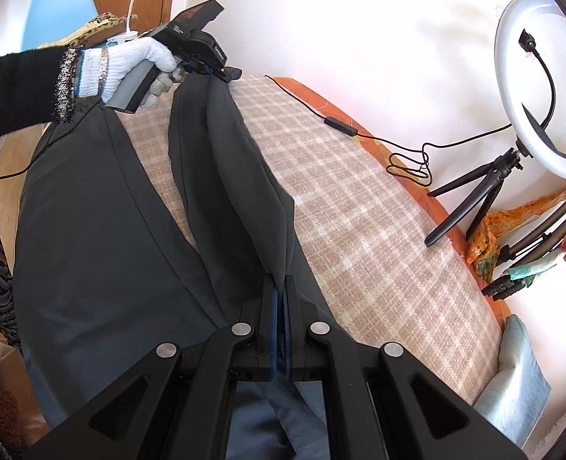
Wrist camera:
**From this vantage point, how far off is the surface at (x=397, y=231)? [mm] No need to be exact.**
309

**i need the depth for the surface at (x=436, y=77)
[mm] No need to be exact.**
293

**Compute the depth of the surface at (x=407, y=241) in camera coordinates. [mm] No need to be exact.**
305

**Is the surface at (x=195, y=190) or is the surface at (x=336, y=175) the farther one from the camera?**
surface at (x=336, y=175)

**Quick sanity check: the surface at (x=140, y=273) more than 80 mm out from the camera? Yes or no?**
Yes

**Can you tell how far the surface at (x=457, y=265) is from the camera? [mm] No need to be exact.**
307

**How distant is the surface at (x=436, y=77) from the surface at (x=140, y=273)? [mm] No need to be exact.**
516

